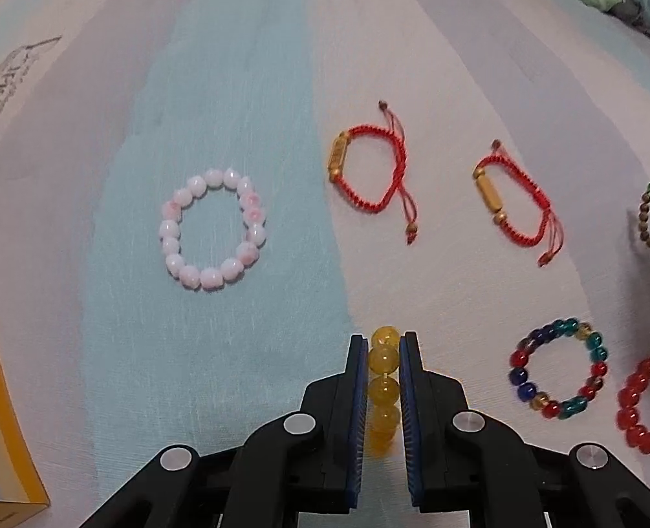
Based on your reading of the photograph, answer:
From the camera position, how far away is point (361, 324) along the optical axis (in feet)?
0.65

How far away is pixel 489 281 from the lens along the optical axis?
0.697 feet

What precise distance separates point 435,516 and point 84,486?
0.575 ft

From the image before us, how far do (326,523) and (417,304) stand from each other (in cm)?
12.1

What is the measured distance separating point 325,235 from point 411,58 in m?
0.22

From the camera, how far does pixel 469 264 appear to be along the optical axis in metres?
0.22

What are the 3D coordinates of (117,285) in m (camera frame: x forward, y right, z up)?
(0.203, -0.118, -0.012)

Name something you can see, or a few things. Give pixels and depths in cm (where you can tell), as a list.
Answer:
- yellow bead bracelet (384, 393)
- pink-white bracelet (212, 228)
- striped bedsheet (254, 24): 35.8 cm

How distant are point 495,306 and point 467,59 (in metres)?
0.27

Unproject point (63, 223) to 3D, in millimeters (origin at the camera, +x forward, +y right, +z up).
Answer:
(222, -175, 25)

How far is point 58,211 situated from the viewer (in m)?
0.23

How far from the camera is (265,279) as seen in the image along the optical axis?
0.684 feet

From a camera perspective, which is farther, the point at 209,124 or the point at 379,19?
the point at 379,19

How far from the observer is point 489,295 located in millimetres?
209

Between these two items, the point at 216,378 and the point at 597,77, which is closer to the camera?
the point at 216,378

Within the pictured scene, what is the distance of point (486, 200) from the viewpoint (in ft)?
0.78

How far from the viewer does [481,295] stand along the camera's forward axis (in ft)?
0.68
